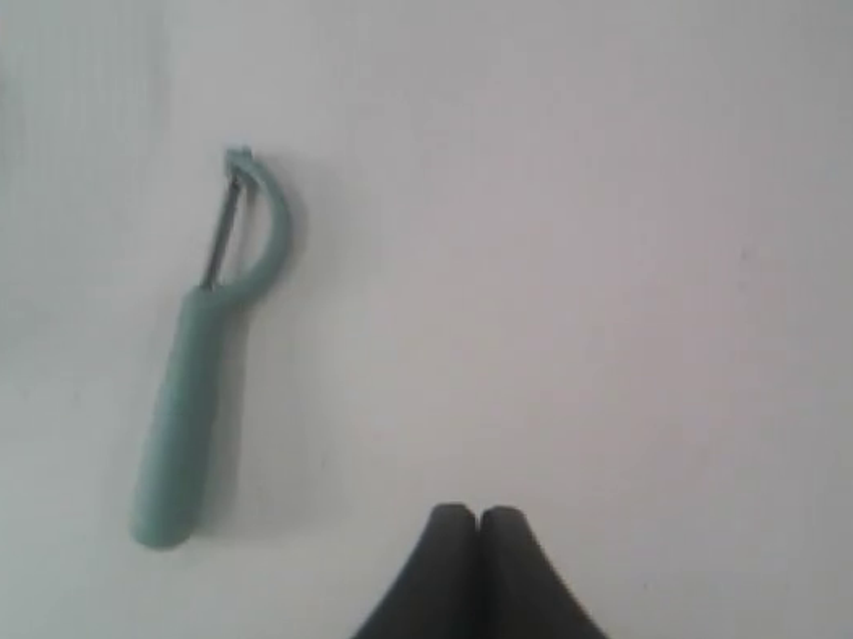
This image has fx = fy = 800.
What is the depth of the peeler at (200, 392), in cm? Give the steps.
Real size: about 15.2 cm
Edge pixels: (154, 546), (267, 169)
Size in the image = sqrt((267 - 154)^2 + (546 - 169)^2) = 394 px
Distance from the camera = focal length * real size / size in the image = 800 * 15.2 / 394 = 30.9 cm
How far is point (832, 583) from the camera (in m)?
0.305
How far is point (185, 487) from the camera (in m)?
0.291
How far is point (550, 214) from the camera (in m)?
0.328
